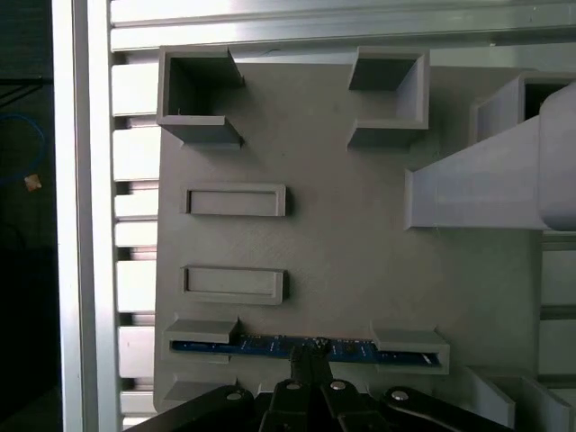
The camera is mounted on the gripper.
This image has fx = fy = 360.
<question>How wide is the block at [240, 285] where the fingers would close on it in centimeters? Use a full sentence.</question>
<answer>The block at [240, 285] is roughly 1.9 cm across.</answer>
<question>Before I go further, how long is the block at [240, 285] in centimeters? Use a full sentence.</question>
<answer>Measured along its longest side, the block at [240, 285] is about 5.5 cm.</answer>
